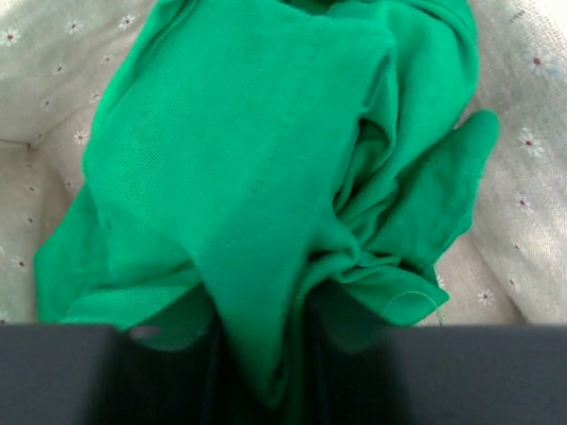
1. Guess how far pixel (453,210) is from the lens. (in centimeters) Answer in JSON.
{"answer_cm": 14.1}
2. What's the range from the camera to pixel (80,153), in centimeters? Answer in JSON.
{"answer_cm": 28.8}
3. Find the real distance, not the image one, between pixel (453,210) and pixel (550,87). (in centimeters) Answer in JSON.
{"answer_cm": 4.7}
